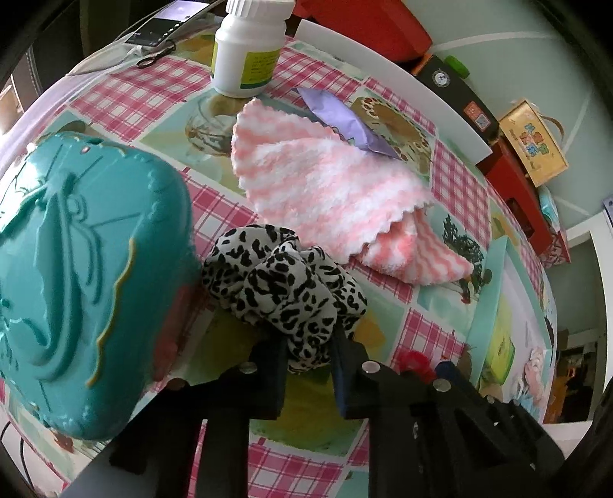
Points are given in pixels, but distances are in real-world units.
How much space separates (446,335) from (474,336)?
0.115 ft

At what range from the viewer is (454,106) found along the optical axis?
0.879 ft

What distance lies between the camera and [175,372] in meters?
0.102

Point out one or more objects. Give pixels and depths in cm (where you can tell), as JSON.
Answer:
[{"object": "leopard-print scrunchie", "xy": [284, 284], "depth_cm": 9.4}, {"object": "teal box", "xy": [77, 276]}]

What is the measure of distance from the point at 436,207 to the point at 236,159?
0.191 metres

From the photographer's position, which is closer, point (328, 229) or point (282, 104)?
point (328, 229)

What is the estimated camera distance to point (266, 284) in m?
0.095

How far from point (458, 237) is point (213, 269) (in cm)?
23.1

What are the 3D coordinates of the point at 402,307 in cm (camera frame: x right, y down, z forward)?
(7.0, 3.2, 15.7)

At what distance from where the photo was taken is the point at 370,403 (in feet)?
0.204

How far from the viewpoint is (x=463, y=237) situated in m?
0.213

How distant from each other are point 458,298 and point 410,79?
337 millimetres

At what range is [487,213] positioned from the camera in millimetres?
257

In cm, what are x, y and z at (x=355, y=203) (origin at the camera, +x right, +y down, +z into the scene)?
(3.2, -3.7, 14.3)

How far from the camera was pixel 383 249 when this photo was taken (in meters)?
0.139

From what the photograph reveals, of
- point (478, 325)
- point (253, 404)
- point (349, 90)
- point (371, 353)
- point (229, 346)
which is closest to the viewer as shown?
point (253, 404)

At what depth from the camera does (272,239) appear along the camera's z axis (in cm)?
11.2

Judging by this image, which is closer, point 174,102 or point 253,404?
point 253,404
